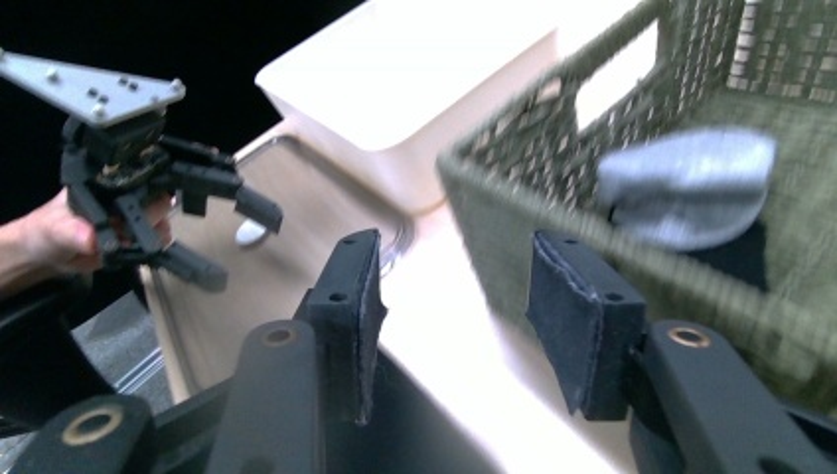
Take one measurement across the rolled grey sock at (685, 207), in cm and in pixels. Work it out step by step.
True size: about 6.7 cm
Edges: (685, 131), (685, 251)
Apparent size = 251 - 131 = 120 px
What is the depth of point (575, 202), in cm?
27.1
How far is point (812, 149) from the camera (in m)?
0.26
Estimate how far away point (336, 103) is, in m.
0.48
